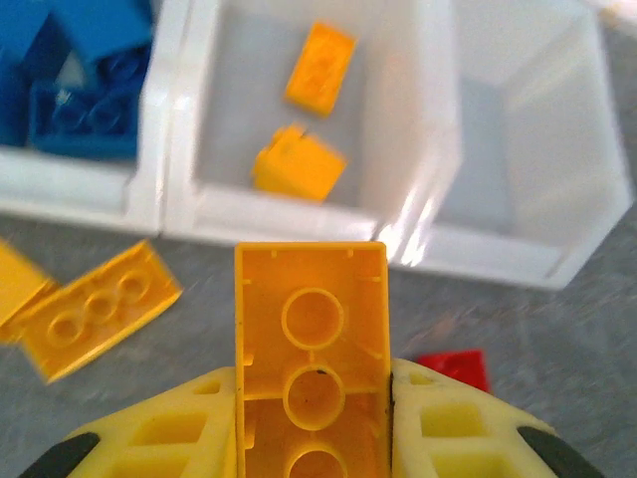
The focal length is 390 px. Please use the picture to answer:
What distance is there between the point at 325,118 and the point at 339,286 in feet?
0.66

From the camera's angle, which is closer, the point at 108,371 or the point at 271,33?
the point at 108,371

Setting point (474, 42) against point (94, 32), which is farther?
point (474, 42)

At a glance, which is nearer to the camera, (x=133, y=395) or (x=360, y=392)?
(x=360, y=392)

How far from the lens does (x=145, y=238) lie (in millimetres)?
211

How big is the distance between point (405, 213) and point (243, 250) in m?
0.13

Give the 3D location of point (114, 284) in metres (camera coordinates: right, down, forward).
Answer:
(-0.093, 0.021, 0.182)

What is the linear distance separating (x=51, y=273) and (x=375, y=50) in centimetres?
23.3

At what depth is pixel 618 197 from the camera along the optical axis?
0.701ft

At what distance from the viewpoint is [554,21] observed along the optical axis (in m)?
0.25

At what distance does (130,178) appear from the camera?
169 millimetres

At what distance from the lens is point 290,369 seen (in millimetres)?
80

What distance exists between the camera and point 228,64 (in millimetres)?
252

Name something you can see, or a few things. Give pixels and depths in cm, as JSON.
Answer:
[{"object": "containers", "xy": [180, 204], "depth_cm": 17.7}, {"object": "long yellow-orange lego", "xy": [311, 330], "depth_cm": 8.3}]

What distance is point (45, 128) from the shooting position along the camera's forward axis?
19.1 centimetres

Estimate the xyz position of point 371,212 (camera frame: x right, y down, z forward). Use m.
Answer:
(0.034, -0.016, 0.227)

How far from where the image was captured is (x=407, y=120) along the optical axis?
200mm

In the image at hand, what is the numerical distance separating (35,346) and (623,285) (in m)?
0.38
